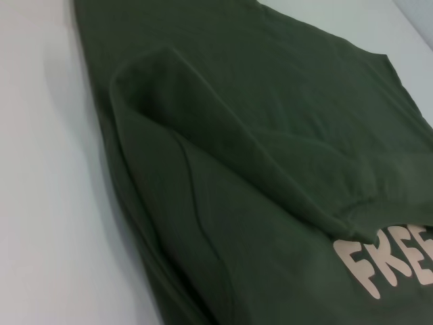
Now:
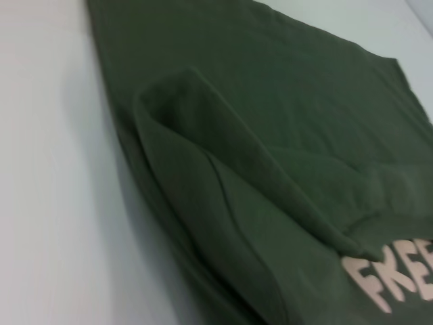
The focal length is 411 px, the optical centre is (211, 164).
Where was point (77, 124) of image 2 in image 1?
[55, 108]
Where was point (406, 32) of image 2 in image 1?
[397, 32]
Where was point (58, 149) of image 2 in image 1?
[34, 132]
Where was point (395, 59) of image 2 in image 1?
[385, 55]
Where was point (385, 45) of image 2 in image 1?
[376, 43]
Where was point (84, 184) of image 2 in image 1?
[62, 167]
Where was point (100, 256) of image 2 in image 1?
[77, 240]
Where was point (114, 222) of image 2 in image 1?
[92, 206]
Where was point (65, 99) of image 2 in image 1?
[43, 82]
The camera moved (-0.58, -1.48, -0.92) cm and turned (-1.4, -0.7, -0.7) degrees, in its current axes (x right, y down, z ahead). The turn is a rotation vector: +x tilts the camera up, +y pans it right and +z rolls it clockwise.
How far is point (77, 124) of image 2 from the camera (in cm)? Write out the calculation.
Same point in image 1: (55, 108)
Lens distortion: small
Without the rotation = (55, 108) rotated by (1.4, 0.7, 0.7) degrees = (61, 96)
Shift in y = 96 - 124 = -28 px
Pixels from centre = 96 - 164 = -68 px
Depth = (focal length * move down - pixels from centre * move ahead) / shift = (411 * (-1.48) - (-68) * (-0.92)) / (-28) = (-608.28 - 62.56) / (-28) = -670.84 / (-28) = 24.0 cm
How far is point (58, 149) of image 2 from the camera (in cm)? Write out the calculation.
Same point in image 1: (34, 132)
Lens distortion: small
Without the rotation = (34, 132) rotated by (1.4, 0.7, 0.7) degrees = (40, 120)
Shift in y = 120 - 149 = -29 px
Pixels from centre = 120 - 164 = -44 px
Depth = (focal length * move down - pixels from centre * move ahead) / shift = (411 * (-1.48) - (-44) * (-0.92)) / (-29) = (-608.28 - 40.48) / (-29) = -648.76 / (-29) = 22.4 cm
